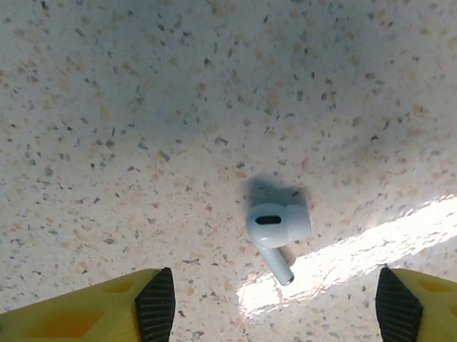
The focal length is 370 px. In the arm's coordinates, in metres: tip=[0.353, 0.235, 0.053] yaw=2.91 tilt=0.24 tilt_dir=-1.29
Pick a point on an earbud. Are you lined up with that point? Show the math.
Earbud: pixel (275, 225)
Going straight down, the gripper lands at: (286, 224)
Offset right in the picture ~ -0.004 m
Offset up in the picture ~ 0.000 m
Picture right, in the arm's axes = (cos(yaw), sin(yaw)) = (cos(2.91), sin(2.91)) = (-0.973, 0.230)
Picture up, in the arm's axes = (-sin(yaw), cos(yaw)) = (-0.230, -0.973)
Move = offset right * picture right + offset up * picture up = -0.004 * (-0.973, 0.230) + 0.000 * (-0.230, -0.973) = (0.004, -0.001) m
Goal = tip + move = (0.353, 0.235) + (0.004, -0.001) = (0.357, 0.234) m
Length of the move = sqrt(0.004**2 + (-0.001)**2) = 0.004 m
Lined up (within 0.02 m)? 0.004 < 0.02, so yes
